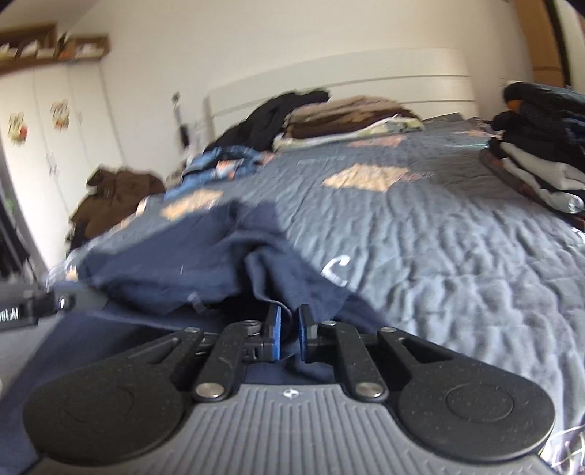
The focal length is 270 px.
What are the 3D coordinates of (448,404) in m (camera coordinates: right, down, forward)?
(0.037, 0.037, 0.048)

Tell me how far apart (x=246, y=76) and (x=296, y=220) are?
157.7 cm

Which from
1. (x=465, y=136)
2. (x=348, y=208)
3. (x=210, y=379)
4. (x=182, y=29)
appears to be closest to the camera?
(x=210, y=379)

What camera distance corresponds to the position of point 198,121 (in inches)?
72.86

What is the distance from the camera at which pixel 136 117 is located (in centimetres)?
195.0

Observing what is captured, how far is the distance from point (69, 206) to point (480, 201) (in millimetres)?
2449

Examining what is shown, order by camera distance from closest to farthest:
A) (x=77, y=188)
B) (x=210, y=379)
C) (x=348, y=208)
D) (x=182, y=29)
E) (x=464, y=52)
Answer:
(x=210, y=379), (x=348, y=208), (x=464, y=52), (x=182, y=29), (x=77, y=188)

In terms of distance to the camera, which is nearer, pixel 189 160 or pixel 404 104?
pixel 404 104

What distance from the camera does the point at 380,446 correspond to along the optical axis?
41mm

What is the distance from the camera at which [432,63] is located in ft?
3.936

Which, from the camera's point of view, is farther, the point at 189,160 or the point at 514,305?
the point at 189,160

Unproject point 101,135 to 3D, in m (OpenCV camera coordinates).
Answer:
(-1.717, -1.015, 1.900)

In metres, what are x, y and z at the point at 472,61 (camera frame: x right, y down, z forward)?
(1.157, -1.168, 1.116)

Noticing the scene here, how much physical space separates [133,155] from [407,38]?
241.3cm

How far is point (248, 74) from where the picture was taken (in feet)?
5.187

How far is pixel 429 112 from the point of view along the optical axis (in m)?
1.337

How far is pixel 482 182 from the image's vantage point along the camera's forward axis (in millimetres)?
464

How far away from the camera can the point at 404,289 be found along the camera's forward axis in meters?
0.273

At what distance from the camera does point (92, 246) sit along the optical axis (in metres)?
0.719

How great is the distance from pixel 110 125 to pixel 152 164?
647 millimetres

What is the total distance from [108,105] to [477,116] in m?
3.028

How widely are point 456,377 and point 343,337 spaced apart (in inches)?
1.55

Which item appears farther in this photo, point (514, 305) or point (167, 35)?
point (167, 35)
